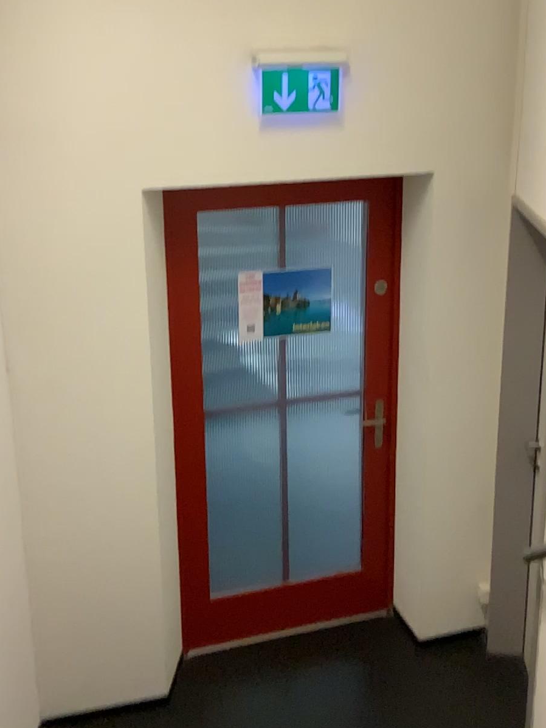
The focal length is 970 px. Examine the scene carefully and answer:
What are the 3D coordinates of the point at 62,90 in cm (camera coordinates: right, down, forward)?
(-70, -91, 321)

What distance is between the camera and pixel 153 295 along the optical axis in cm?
378

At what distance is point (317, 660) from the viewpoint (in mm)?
4293

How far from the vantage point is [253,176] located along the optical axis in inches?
137

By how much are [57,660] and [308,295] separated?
176cm

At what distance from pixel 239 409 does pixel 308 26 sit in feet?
5.40

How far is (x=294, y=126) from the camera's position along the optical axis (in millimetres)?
3492

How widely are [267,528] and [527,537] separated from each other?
3.71 feet

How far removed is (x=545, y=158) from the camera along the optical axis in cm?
305

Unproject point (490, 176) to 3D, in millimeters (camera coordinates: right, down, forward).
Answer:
(871, -747, 3833)

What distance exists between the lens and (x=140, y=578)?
389 cm

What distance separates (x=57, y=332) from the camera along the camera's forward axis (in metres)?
3.44

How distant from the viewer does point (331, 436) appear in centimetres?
437

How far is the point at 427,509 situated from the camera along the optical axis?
4135 mm

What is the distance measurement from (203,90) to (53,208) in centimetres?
67

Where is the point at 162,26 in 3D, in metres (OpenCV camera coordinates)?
(-0.37, -1.15, 3.25)

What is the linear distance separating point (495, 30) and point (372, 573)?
2.44 m
